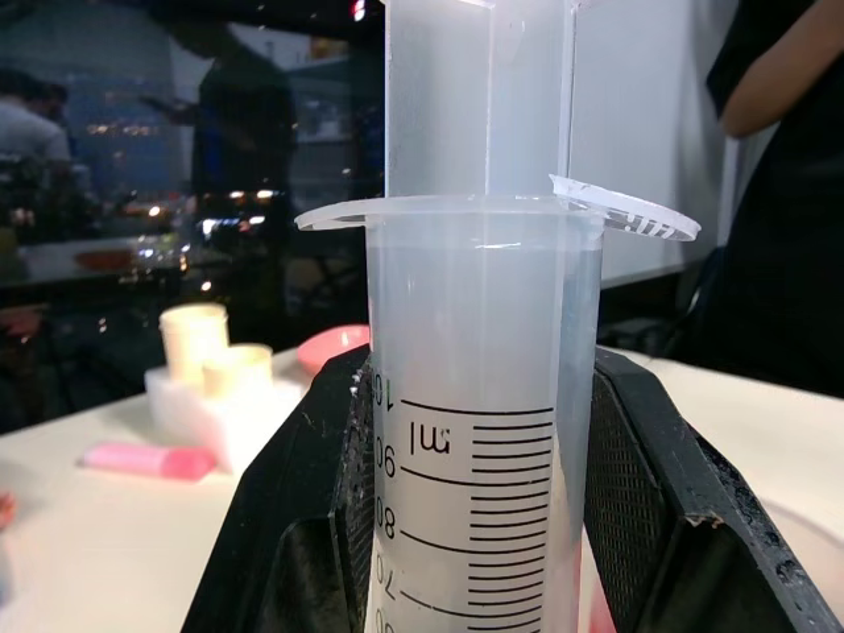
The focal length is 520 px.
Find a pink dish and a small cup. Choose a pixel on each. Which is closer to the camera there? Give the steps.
Pink dish: at (318, 350), depth ≈ 64.9 cm
Small cup: at (194, 330), depth ≈ 48.0 cm
Comparison: 48.0 < 64.9
Closer: small cup
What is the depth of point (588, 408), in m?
0.081
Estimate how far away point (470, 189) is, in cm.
7.7
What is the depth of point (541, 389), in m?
0.075
